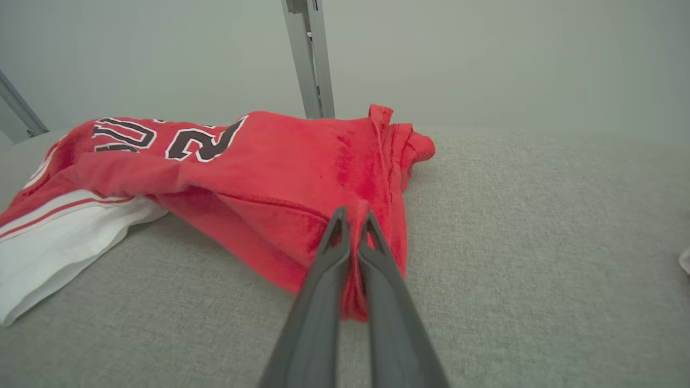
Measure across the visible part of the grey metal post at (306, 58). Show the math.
Physical size ~ 7.9 cm
Edge pixels: (294, 60), (328, 56)
Apparent size = sqrt((328 - 294)**2 + (60 - 56)**2) = 34 px
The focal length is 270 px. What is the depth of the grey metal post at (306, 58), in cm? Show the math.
Distance = focal length * physical size / apparent size = 270 * 7.9 / 34 = 62.7 cm
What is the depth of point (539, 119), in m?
0.564
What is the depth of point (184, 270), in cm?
18.2
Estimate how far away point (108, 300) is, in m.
0.171
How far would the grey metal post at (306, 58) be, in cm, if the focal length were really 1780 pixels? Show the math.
Distance = focal length * physical size / apparent size = 1780 * 7.9 / 34 = 413.6 cm
